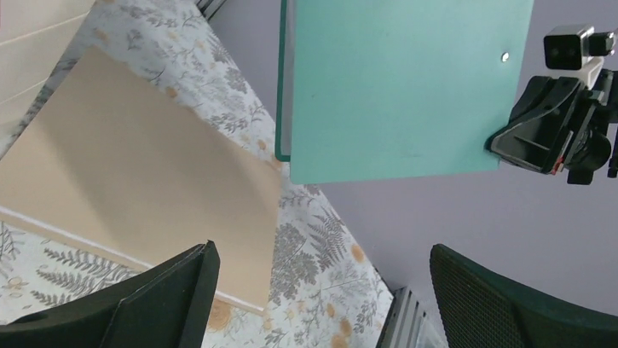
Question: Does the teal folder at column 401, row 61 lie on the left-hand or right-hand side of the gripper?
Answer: Right.

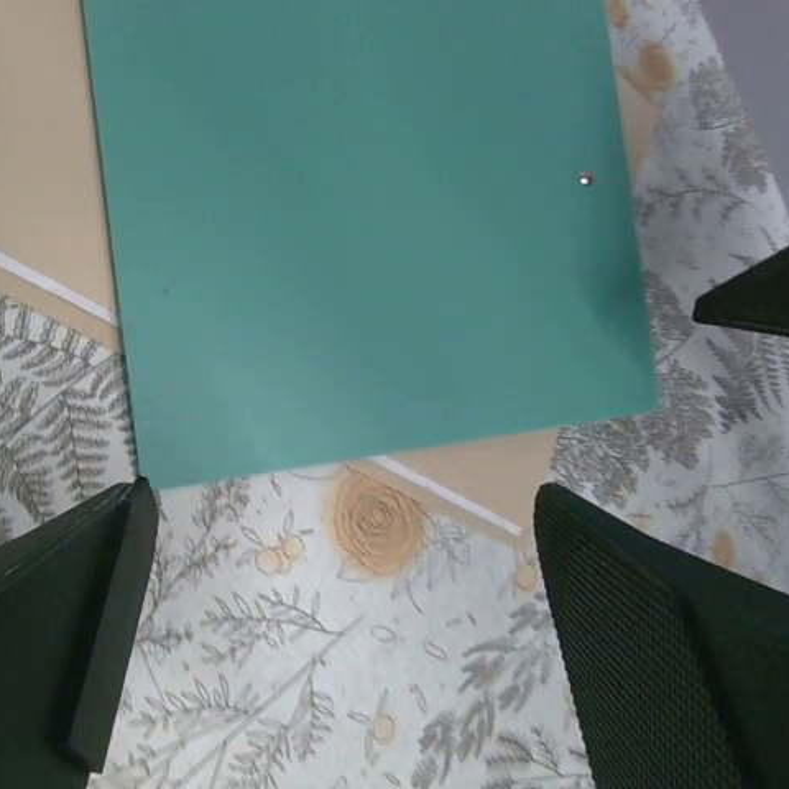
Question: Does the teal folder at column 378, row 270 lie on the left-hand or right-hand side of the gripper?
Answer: Right.

